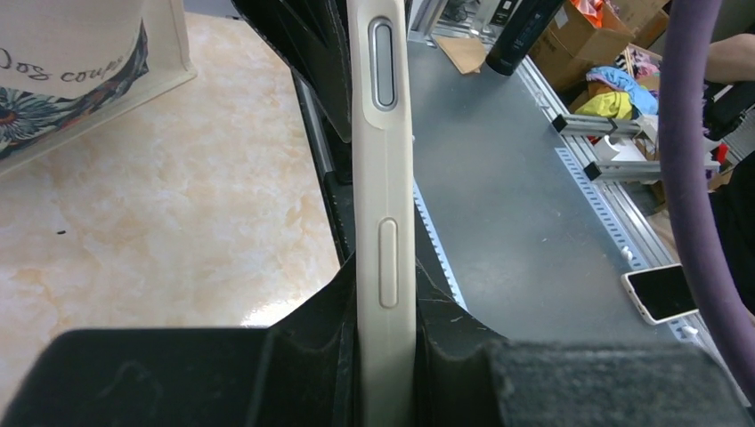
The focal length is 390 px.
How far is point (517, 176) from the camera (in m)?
0.645
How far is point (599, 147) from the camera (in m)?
0.791
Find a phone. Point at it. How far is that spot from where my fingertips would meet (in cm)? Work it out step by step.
Where the fingertips would meet: at (383, 263), depth ≈ 14.9 cm
Phone: at (656, 286), depth ≈ 59.3 cm
Ahead = object depth - fingertip depth = 59.3 - 14.9 = 44.4 cm
Right of the fingertips ≈ 42.5 cm
Down from the fingertips ≈ 9.5 cm
Distance = sqrt(ahead^2 + right^2 + down^2) = sqrt(44.4^2 + 42.5^2 + 9.5^2) = 62.2 cm
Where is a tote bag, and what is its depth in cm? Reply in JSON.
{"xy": [95, 52], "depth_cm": 27.4}
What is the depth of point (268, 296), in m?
0.390
